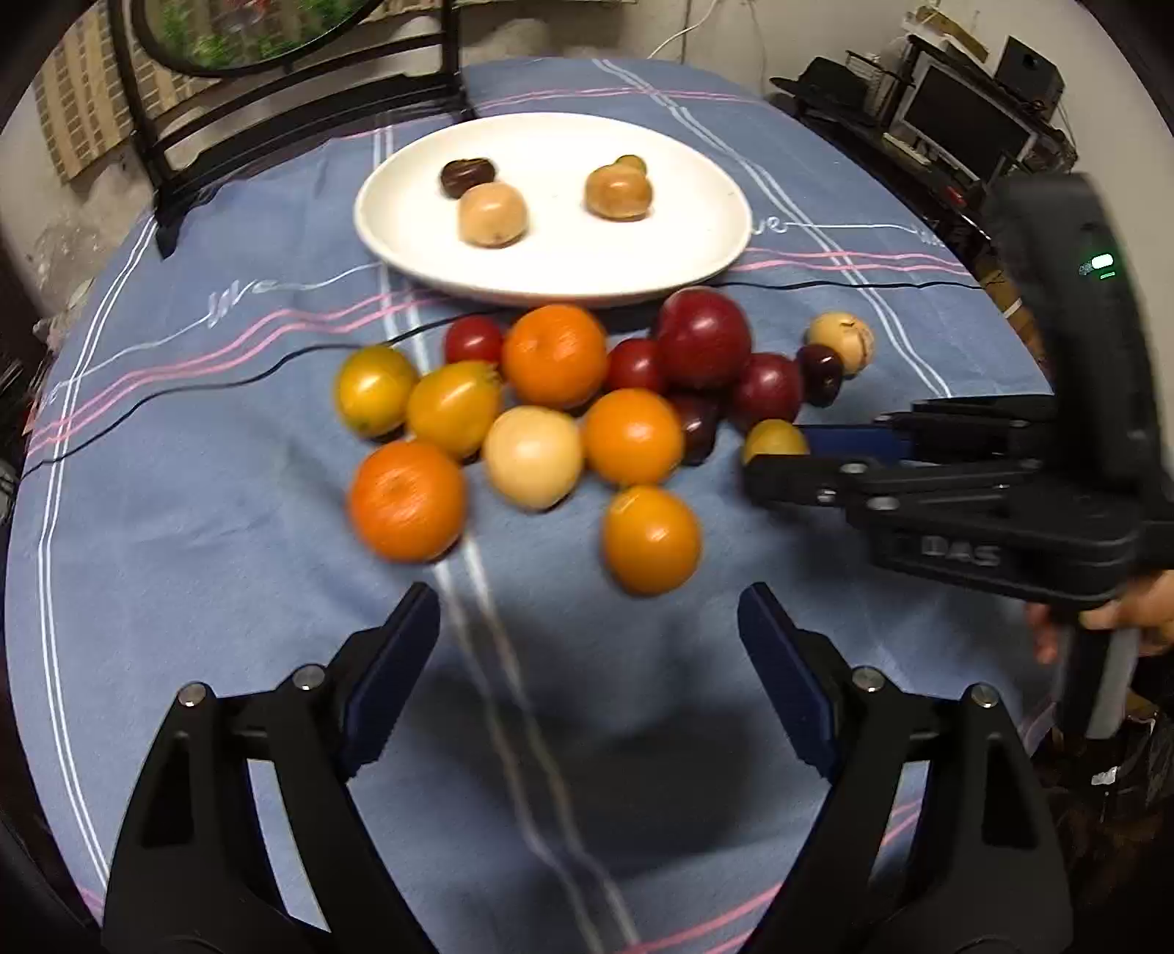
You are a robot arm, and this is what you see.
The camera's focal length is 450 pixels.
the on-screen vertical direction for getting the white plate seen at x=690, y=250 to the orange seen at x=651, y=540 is down
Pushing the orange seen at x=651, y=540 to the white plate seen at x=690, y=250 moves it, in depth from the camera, farther
